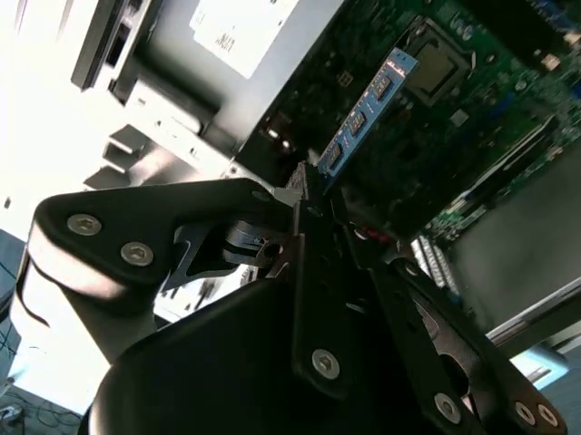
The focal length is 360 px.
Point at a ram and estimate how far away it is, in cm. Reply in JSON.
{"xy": [365, 111], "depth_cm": 15.0}
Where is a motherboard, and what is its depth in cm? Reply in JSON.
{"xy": [472, 109], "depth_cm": 33.5}
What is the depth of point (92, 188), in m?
0.39
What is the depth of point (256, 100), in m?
0.21
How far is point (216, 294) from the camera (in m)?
0.50
